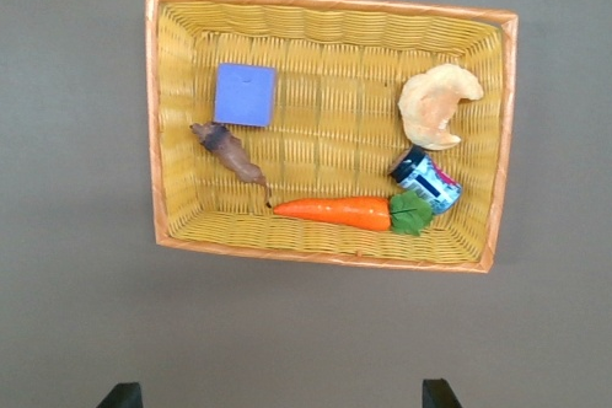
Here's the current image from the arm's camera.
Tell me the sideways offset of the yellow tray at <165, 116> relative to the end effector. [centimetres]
It comes to 15.4 centimetres left.
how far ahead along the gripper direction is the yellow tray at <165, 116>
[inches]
Roughly 15.2 inches ahead of the tips.
